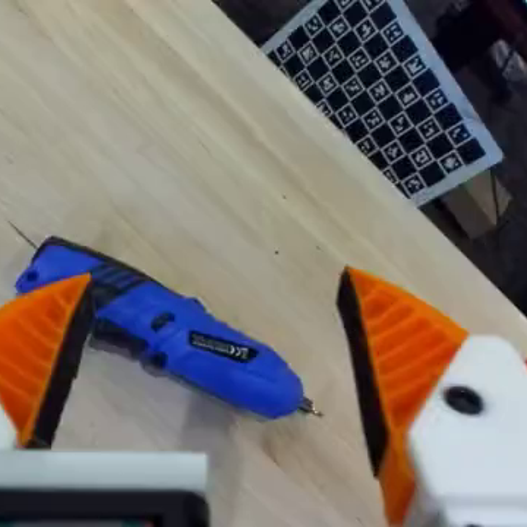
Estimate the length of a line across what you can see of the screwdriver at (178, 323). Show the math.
True size ~ 5.0 cm
Opposite edges: (157, 369), (191, 299)
Size in pixels = sqrt((191 - 157)**2 + (369 - 299)**2) = 78 px
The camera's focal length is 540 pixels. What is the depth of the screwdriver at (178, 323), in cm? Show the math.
Distance = focal length * true size / size in pixels = 540 * 5.0 / 78 = 34.6 cm
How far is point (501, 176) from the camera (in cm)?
233.6
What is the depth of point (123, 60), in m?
0.457
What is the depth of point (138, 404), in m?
0.356
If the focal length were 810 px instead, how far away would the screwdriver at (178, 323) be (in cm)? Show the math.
Distance = focal length * true size / size in pixels = 810 * 5.0 / 78 = 51.9 cm
